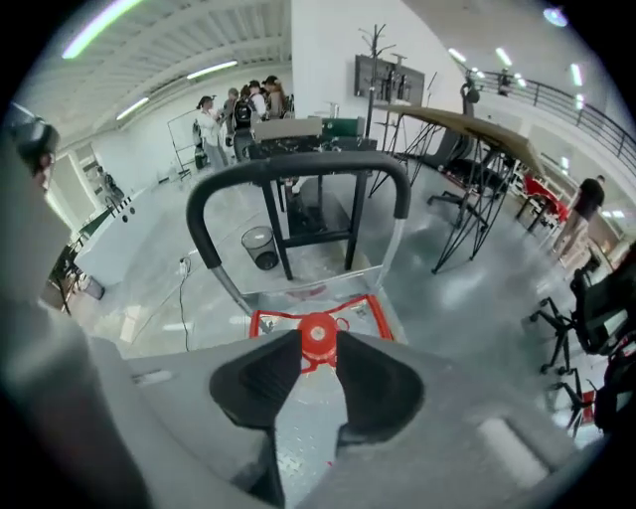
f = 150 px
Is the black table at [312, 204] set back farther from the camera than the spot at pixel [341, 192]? no
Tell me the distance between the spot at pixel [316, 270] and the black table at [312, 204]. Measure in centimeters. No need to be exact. 50
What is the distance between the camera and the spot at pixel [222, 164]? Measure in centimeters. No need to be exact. 228
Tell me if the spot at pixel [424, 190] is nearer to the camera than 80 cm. no
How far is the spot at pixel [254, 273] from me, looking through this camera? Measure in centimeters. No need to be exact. 111
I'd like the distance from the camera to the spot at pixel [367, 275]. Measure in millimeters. 480
